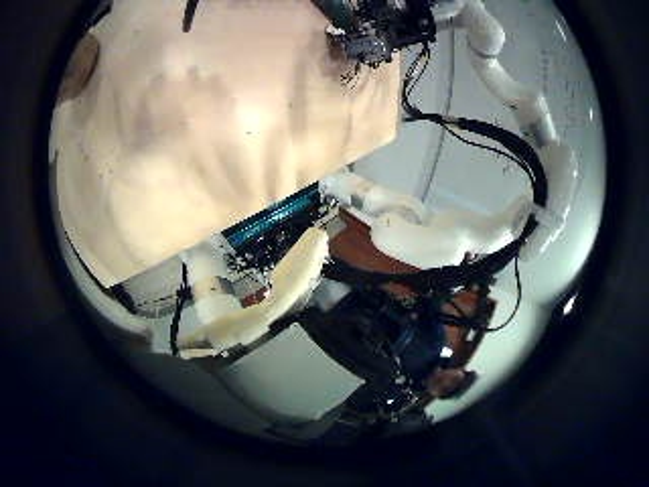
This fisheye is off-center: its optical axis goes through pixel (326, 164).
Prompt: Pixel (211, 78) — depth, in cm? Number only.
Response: 19

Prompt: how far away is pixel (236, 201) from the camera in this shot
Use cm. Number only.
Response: 29

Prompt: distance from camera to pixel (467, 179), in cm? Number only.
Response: 81

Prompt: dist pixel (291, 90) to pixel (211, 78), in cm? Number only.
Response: 15

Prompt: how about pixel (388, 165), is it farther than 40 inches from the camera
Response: yes

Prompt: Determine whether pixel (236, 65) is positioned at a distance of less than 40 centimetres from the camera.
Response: yes

